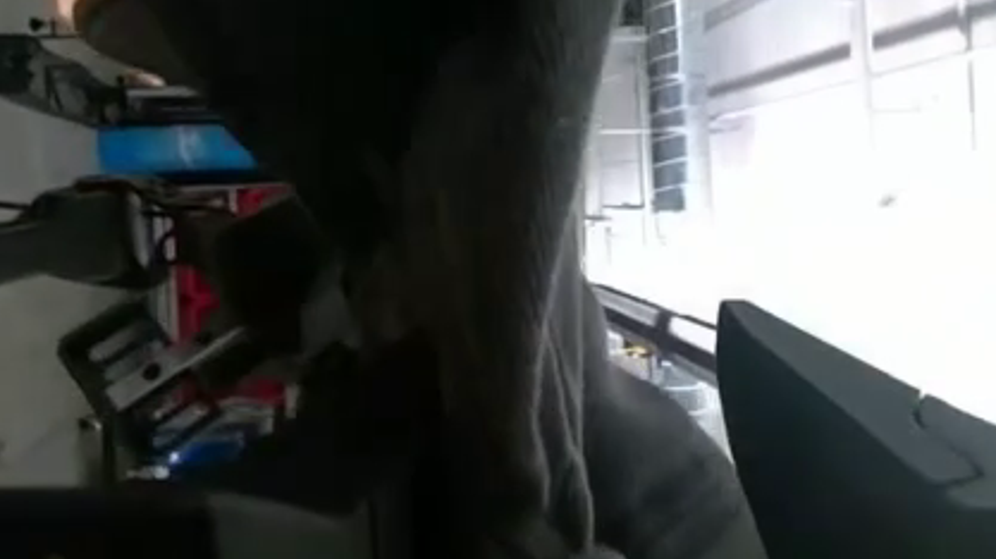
Input: Vertical offset of the hat @ (x=455, y=127) w.r.t. gripper axis, gripper frame. Reply in plain English.
Output: A correction of 3.5 cm up.
Input: What direction, left or right, puts the gripper in line with the hat @ (x=455, y=127)? Reply in plain English.
Output: My answer: left.
